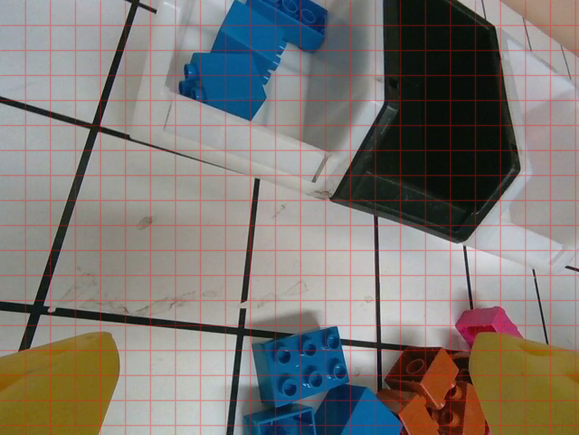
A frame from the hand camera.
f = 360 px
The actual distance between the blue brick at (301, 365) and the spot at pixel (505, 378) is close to 0.127m.
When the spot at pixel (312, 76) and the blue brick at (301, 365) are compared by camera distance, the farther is the spot at pixel (312, 76).
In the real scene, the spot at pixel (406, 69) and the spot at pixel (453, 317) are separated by 0.226m, point to point.
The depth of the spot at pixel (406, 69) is 0.335m.
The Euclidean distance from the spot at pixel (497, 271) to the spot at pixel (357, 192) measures 0.192m.
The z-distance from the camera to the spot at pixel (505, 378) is 0.080m.
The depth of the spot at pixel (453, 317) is 0.283m.
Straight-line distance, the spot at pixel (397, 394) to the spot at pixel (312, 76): 0.235m.
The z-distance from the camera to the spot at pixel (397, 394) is 0.216m.
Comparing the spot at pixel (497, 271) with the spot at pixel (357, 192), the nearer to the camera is the spot at pixel (357, 192).
